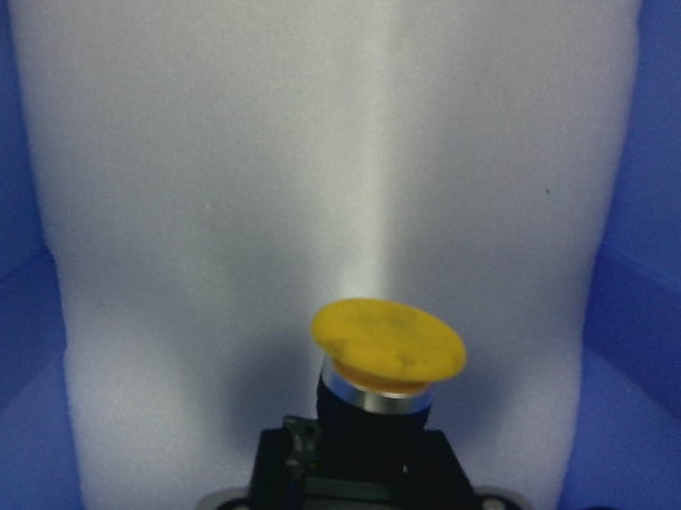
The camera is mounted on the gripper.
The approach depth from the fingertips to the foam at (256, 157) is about 0.4 inches.
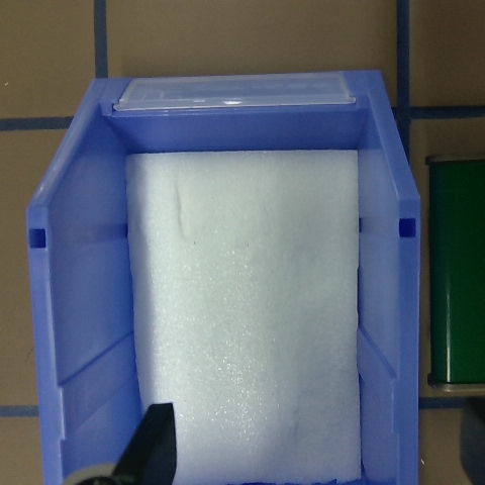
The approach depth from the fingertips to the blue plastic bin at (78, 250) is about 4.8 inches.
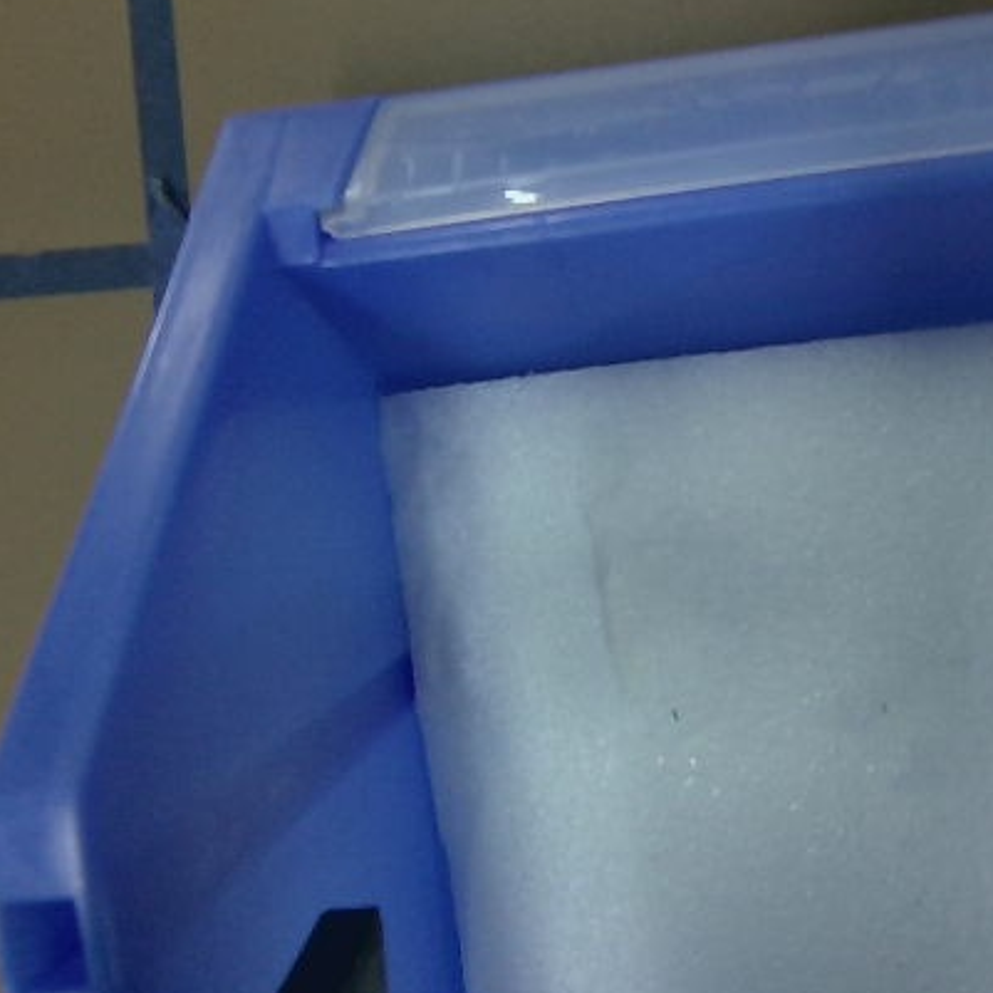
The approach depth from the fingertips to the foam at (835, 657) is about 2.6 inches.
